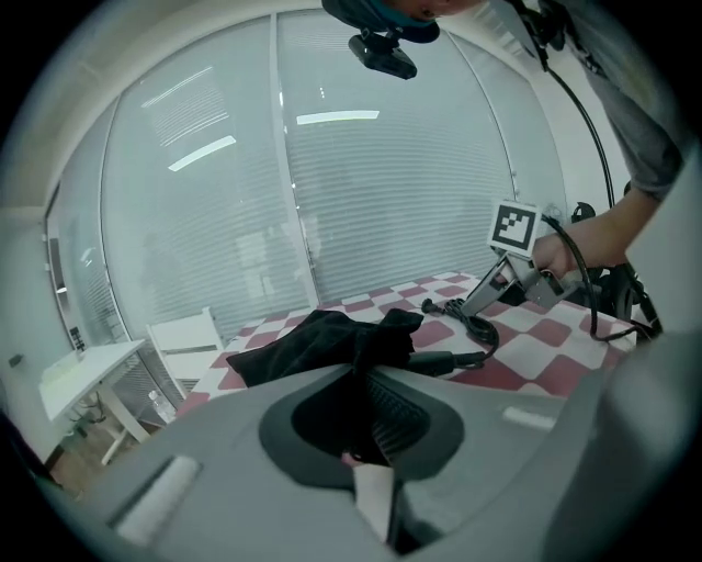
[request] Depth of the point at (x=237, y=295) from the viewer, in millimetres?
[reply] Looks like 525 millimetres.
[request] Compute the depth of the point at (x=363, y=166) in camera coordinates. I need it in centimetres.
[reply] 48.7 centimetres from the camera.
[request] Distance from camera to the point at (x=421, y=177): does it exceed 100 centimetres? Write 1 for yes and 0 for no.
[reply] 0
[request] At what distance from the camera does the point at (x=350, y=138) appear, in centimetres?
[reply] 46.1 centimetres or so.
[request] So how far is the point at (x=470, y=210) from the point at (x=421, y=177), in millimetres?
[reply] ~244 millimetres
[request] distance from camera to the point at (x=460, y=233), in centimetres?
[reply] Close to 56.4 centimetres.
